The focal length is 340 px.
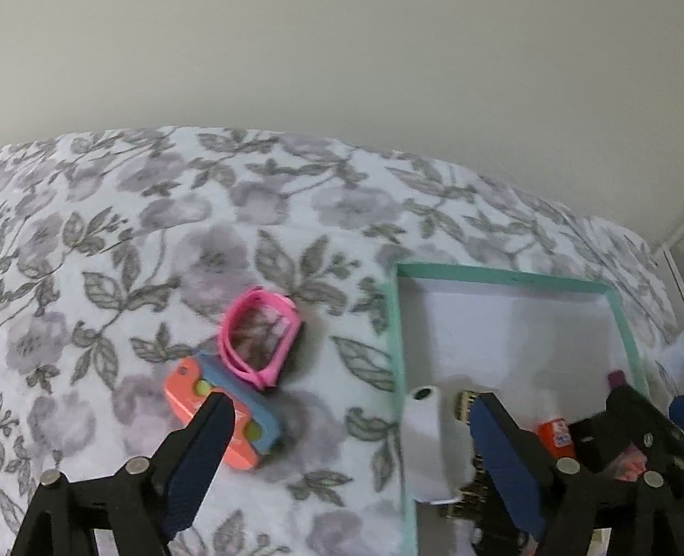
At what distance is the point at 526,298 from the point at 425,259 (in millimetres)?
96

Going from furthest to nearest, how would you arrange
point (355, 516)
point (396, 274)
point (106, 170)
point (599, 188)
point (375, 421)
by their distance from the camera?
point (599, 188), point (106, 170), point (396, 274), point (375, 421), point (355, 516)

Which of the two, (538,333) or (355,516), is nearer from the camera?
(355,516)

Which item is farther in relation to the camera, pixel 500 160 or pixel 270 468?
pixel 500 160

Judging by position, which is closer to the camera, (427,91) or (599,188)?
(427,91)

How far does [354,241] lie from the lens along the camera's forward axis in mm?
264

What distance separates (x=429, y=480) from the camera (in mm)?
132

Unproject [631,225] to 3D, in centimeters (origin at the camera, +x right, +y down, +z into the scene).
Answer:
(45.1, -9.6, 38.2)

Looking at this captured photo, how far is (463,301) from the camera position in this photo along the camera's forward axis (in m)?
0.25

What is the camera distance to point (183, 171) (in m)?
0.30

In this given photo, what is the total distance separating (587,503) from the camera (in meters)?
0.05

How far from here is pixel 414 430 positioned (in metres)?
0.15

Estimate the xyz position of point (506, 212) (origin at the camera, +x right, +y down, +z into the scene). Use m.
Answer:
(0.174, -0.073, 0.327)

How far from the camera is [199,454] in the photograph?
76 millimetres

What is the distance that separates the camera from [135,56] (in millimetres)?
291

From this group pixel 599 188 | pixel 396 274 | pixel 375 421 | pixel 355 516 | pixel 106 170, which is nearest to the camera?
pixel 355 516

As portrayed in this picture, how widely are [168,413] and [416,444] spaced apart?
14.7cm

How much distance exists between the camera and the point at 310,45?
0.953ft

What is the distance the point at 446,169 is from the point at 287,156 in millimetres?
171

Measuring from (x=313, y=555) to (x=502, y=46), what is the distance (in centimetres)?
45.3

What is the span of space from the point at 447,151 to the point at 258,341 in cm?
30.1

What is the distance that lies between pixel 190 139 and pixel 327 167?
0.16m

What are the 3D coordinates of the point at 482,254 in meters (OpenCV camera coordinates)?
(0.126, -0.023, 0.284)
